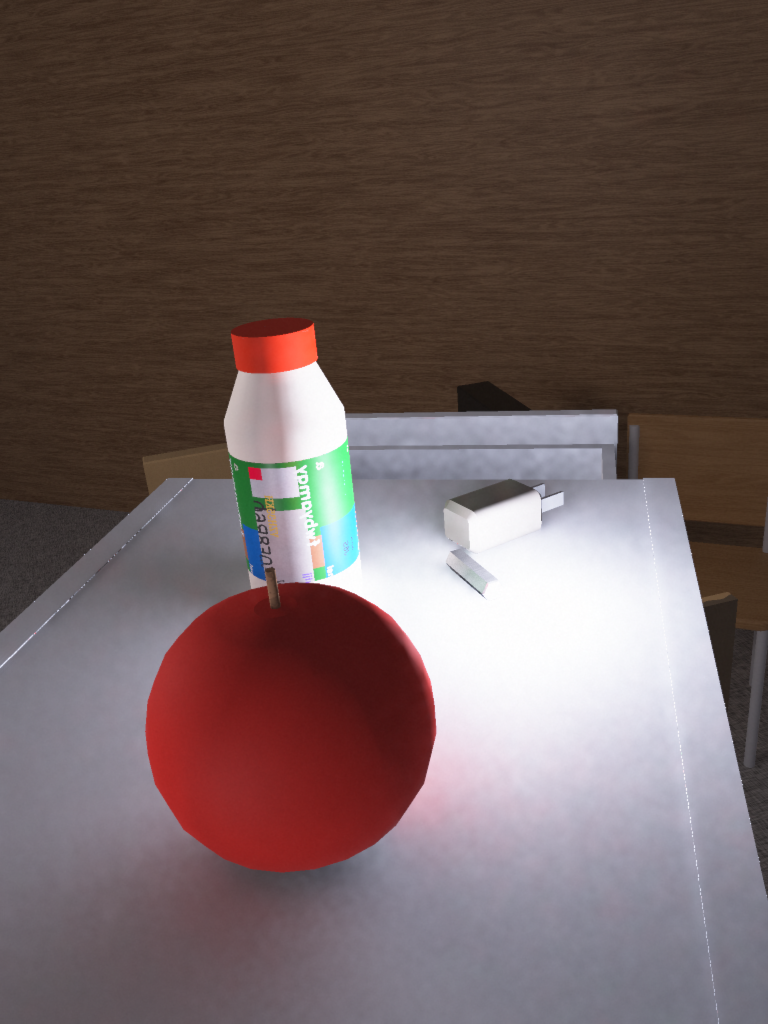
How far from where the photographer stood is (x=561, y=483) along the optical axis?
0.445 meters

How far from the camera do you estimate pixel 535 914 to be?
212 mm

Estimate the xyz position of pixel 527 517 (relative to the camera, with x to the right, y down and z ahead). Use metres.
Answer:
(0.062, 0.002, 0.388)

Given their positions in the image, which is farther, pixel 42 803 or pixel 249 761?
pixel 42 803

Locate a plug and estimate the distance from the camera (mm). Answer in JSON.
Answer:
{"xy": [497, 514], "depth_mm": 378}

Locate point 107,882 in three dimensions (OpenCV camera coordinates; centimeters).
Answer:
(-7.2, 9.7, 23.2)

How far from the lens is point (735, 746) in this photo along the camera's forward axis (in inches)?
98.01

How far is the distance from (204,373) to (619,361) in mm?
1768

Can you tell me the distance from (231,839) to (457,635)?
0.140 metres

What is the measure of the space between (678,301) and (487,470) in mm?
2672

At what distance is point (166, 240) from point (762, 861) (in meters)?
3.076

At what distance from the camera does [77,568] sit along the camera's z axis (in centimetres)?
40.2

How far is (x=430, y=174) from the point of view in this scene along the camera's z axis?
316.0cm

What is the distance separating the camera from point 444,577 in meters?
0.367

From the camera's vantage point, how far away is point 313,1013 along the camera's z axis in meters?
0.194

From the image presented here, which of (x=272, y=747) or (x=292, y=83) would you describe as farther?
(x=292, y=83)

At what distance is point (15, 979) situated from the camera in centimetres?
20.8

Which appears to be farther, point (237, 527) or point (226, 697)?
point (237, 527)
